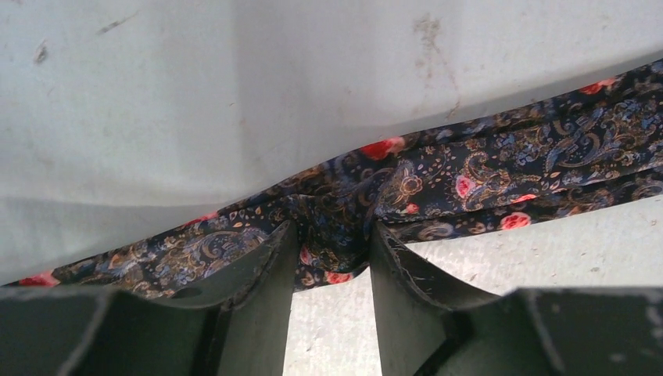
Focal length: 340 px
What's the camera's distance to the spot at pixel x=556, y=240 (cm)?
15.9 cm.
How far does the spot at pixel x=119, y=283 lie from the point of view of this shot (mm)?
157 mm.
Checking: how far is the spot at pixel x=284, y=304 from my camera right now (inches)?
5.2 in.
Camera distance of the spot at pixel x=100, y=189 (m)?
0.148 m.
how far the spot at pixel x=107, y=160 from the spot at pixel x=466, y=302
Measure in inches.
6.0 in.
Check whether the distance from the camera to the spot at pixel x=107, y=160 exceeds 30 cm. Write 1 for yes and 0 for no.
0
